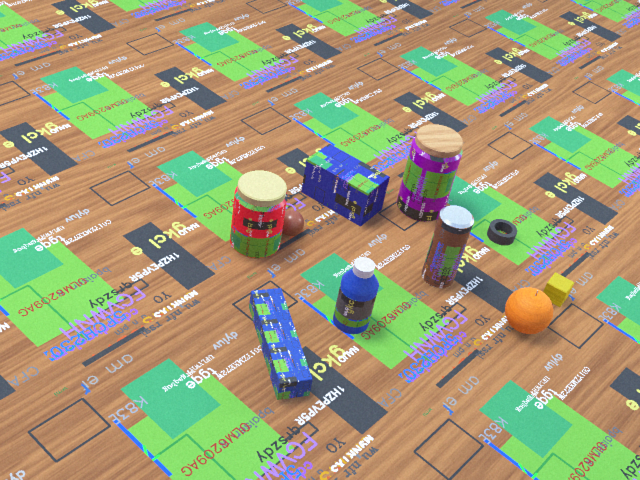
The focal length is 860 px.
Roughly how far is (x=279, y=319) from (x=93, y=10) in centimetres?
100.0

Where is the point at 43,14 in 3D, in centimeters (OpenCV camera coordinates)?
(-58.8, -48.0, 183.9)

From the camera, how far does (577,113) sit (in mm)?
1860

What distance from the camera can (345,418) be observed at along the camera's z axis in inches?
45.51

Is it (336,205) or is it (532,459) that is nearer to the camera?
(532,459)

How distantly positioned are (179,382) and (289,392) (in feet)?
0.487

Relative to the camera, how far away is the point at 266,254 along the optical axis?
1.359m

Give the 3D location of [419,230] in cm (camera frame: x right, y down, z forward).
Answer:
(17.0, -1.6, 147.9)

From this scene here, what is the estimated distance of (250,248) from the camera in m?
1.344

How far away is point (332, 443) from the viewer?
3.683 feet

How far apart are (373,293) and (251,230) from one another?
222 millimetres

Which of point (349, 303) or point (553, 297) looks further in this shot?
point (553, 297)

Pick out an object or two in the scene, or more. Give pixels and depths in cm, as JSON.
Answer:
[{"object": "box", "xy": [280, 344], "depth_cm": 119.0}, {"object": "jar", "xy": [258, 214], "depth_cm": 129.9}]

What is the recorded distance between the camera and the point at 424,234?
1.473m

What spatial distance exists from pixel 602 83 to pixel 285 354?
1.179 m

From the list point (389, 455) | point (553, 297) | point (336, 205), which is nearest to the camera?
point (389, 455)

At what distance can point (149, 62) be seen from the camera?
5.766ft

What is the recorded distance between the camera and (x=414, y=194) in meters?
1.462
